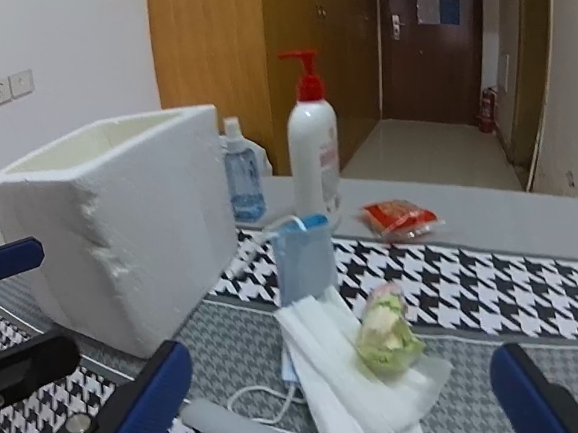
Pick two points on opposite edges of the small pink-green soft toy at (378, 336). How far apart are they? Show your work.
Physical span ≈ 3.8 cm
Endpoints: (355, 347), (408, 324)
Apparent span = √((408 - 355)² + (347 - 324)²) = 58 px
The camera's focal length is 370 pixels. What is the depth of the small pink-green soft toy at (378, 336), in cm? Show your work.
Distance from the camera = focal length × physical span / apparent span = 370 × 3.8 / 58 = 24.2 cm
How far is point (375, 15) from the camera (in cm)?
311.4
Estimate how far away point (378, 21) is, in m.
3.234
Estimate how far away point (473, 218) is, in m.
0.430
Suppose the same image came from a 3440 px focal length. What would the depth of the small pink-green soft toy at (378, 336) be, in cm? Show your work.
Distance from the camera = focal length × physical span / apparent span = 3440 × 3.8 / 58 = 225.4 cm
